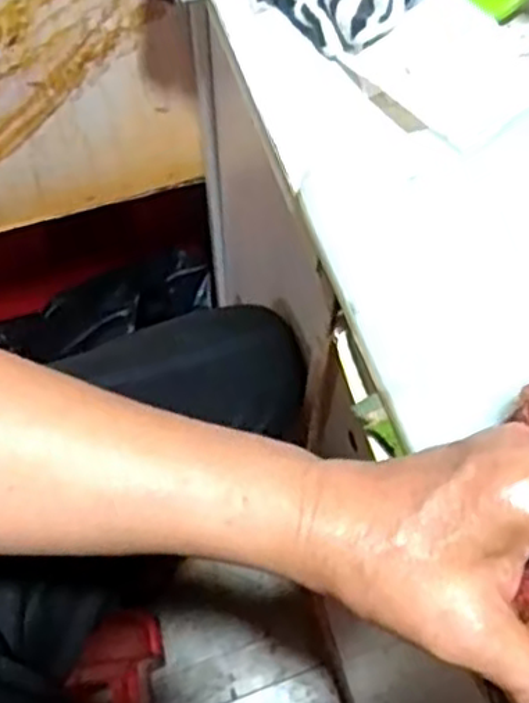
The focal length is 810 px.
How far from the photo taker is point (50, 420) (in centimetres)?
28.6

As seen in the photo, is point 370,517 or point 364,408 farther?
point 364,408

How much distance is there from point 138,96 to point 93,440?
1.548 ft

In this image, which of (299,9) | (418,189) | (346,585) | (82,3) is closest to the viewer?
(346,585)

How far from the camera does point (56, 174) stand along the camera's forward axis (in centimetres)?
73.3

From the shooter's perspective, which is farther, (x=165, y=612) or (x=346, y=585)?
(x=165, y=612)

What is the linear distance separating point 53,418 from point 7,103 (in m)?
0.439

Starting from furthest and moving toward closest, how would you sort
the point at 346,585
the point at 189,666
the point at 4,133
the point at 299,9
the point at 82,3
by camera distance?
the point at 189,666, the point at 4,133, the point at 82,3, the point at 299,9, the point at 346,585

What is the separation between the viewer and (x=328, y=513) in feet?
0.937

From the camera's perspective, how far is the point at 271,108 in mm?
480

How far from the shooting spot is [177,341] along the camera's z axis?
0.563 metres

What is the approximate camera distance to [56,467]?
28.2cm

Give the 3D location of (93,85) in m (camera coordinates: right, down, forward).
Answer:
(-0.138, -0.217, 0.663)

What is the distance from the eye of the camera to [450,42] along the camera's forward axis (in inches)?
19.13

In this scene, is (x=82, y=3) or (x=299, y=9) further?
(x=82, y=3)

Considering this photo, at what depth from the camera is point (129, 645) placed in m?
0.840

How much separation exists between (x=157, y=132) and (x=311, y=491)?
0.517 meters

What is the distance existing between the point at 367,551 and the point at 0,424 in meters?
0.132

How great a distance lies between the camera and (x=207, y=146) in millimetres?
765

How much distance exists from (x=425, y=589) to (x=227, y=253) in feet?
2.112

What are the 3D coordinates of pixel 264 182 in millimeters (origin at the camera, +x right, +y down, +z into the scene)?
(0, -167, 799)

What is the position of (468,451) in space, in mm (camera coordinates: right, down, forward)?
(71, 35, 283)

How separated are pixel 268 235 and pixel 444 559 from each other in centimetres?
62.1
